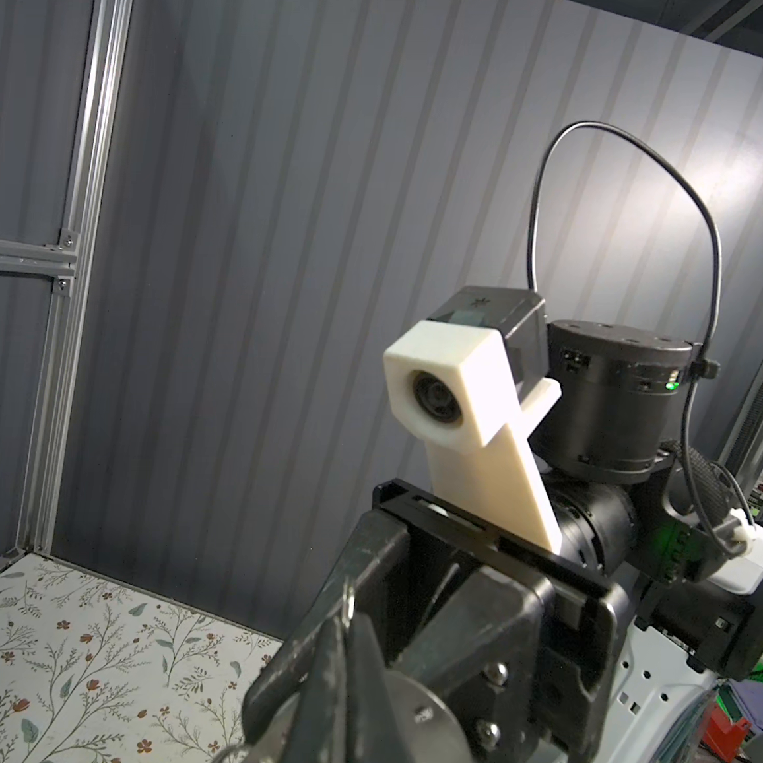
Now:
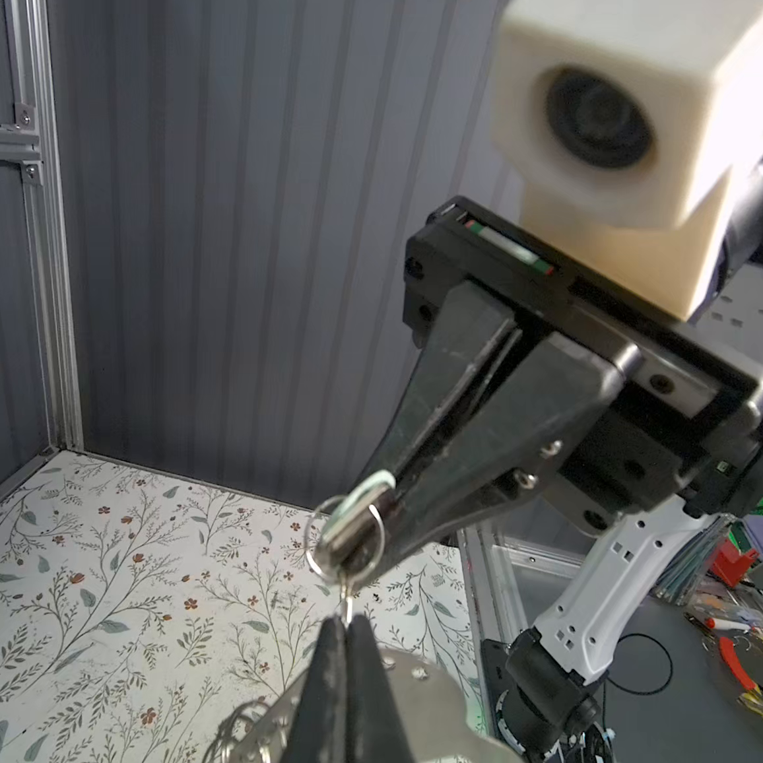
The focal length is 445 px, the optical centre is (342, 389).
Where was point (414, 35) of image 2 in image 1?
[413, 215]
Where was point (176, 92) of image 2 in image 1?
[207, 235]
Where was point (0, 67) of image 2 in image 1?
[57, 201]
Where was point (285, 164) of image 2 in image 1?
[295, 302]
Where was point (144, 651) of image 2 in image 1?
out of view
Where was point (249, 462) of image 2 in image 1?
[224, 581]
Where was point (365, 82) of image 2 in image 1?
[371, 245]
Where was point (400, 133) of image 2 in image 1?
[398, 287]
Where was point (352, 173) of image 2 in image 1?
[354, 315]
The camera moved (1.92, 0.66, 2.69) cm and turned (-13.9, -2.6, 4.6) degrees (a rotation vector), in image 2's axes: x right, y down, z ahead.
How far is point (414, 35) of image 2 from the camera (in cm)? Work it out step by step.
In image 1: (413, 215)
Lens distortion: small, but non-square pixels can throw off triangulation
Depth ≈ 51.9 cm
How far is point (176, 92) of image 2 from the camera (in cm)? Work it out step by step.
In image 1: (207, 235)
Lens distortion: small, but non-square pixels can throw off triangulation
Depth ≈ 57.1 cm
